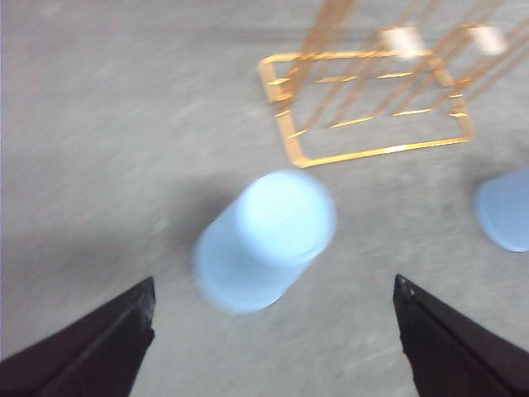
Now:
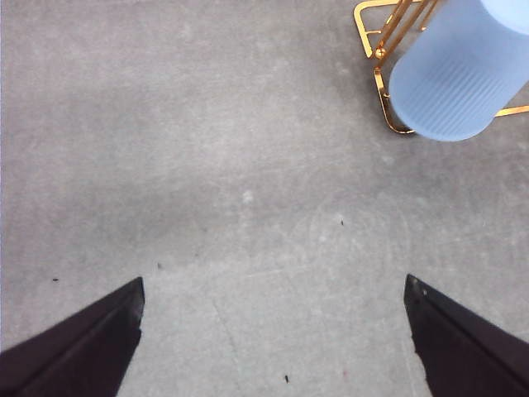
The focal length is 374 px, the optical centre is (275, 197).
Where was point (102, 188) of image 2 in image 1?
[4, 219]
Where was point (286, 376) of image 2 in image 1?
out of view
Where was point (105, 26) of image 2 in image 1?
[18, 64]
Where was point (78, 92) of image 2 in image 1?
out of view
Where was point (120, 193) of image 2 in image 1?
[24, 223]
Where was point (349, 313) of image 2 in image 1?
[264, 331]
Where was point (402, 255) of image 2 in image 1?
[311, 273]
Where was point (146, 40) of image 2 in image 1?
[61, 77]
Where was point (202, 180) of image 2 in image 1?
[115, 209]
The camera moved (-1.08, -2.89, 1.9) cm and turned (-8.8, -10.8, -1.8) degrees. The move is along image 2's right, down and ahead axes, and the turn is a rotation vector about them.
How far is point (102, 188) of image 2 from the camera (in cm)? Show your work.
Same point in image 1: (4, 219)
Lens distortion: small
Without the rotation = (4, 219) rotated by (8.8, 10.8, 1.8) degrees = (99, 155)
Parallax in y = 155 − 188 = -33 px
Pixels from centre = 155 − 197 = -42 px
Depth = (focal length × move down − pixels from centre × move ahead) ÷ parallax = (374 × (-2.89) − (-42) × 1.9) ÷ (-33) = (-1080.86 − (-79.8)) ÷ (-33) = -1001.06 ÷ (-33) = 30.3 cm
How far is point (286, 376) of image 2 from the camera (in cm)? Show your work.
Same point in image 1: out of view, so can't triangulate
Estimated depth ≈ 27.9 cm
